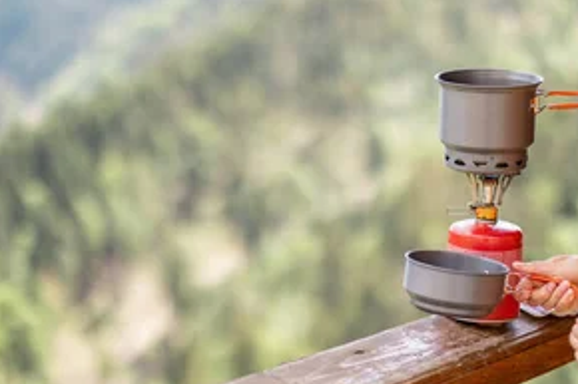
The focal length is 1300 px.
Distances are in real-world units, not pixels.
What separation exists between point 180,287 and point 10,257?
1.68m

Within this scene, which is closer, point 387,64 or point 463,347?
point 463,347

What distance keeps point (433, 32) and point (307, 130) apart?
172cm

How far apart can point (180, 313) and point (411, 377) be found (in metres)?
11.5

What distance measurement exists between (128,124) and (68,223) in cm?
129

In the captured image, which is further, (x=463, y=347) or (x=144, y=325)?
(x=144, y=325)

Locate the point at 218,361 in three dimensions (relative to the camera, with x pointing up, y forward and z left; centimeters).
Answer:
(-156, 1200, 65)

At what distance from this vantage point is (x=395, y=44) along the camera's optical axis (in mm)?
13678

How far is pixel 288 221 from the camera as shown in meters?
12.7

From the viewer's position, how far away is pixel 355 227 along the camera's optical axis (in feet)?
41.0

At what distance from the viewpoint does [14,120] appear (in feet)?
45.4

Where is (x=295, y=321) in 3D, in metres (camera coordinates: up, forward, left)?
(-1.20, 12.05, -0.06)

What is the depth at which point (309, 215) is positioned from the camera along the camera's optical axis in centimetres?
1258

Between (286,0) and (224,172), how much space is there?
91.8 inches

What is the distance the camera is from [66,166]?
13.4m

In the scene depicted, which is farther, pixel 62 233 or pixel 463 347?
pixel 62 233

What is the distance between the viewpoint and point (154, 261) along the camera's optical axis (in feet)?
42.1

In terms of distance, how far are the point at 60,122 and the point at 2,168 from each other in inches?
34.8

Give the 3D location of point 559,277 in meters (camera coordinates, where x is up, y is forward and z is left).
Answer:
(-0.09, 1.37, -0.29)

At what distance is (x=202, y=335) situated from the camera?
12311 mm

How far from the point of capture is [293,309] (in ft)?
39.6
